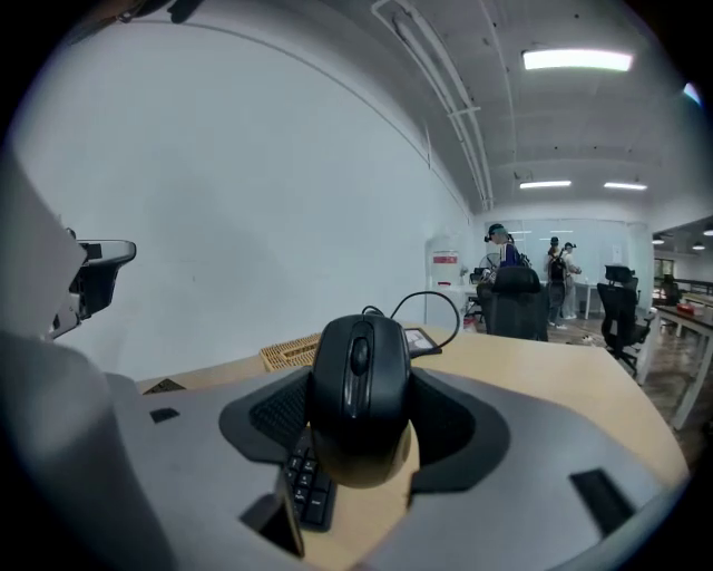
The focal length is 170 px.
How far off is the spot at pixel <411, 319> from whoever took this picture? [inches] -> 48.4 in
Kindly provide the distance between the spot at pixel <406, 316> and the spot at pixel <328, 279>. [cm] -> 71.1 cm
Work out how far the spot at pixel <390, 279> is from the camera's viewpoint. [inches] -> 39.2 in
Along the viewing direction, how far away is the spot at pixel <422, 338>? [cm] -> 55.8 cm
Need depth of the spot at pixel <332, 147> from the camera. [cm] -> 64.4 cm
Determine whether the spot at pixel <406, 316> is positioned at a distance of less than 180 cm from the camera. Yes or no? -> Yes
